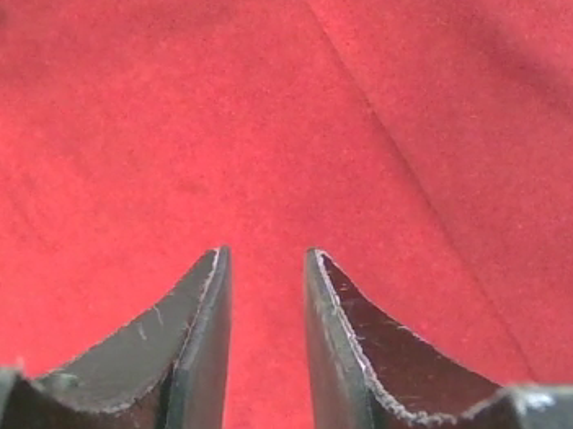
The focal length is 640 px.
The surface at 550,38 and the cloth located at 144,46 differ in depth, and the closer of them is the surface at 550,38.
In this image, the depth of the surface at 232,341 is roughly 259 millimetres.
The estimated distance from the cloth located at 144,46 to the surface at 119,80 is 17 millimetres.
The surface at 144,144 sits 247 millimetres from the camera.
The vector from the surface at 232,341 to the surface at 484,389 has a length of 190 millimetres.
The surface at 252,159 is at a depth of 235 millimetres.
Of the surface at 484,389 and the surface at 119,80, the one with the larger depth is the surface at 119,80.
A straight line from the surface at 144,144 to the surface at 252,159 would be 45 millimetres long.
